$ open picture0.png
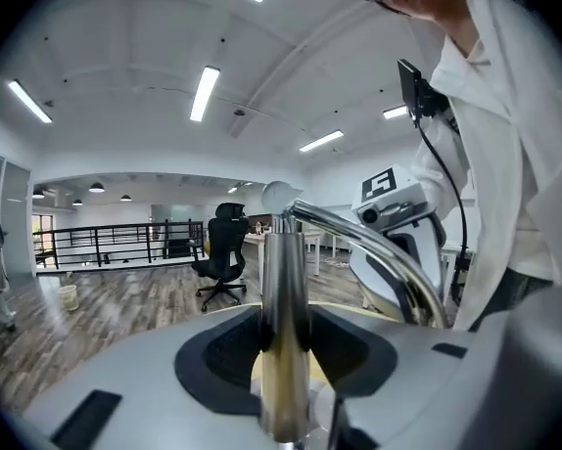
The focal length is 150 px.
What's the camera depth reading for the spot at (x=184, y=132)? 288 cm
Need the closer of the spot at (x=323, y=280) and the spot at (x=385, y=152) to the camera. the spot at (x=323, y=280)
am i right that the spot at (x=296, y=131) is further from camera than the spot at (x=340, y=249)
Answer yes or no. no
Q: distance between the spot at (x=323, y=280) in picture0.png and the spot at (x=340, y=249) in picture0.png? 246 cm
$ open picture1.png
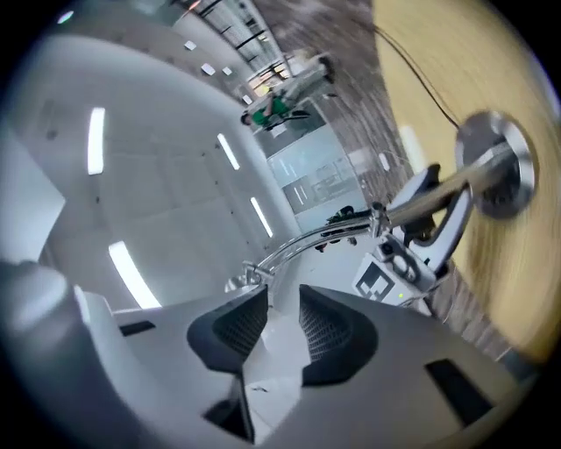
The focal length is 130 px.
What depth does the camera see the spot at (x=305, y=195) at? 428 cm
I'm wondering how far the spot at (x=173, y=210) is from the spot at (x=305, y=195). 368 cm
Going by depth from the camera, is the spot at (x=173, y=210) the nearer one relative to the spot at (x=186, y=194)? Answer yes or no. yes
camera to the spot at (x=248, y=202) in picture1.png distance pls 455 cm
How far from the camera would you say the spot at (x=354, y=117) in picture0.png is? 266 cm
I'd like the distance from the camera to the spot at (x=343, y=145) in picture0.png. 371 cm
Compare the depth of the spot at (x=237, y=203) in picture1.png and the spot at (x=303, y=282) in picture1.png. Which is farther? the spot at (x=237, y=203) in picture1.png
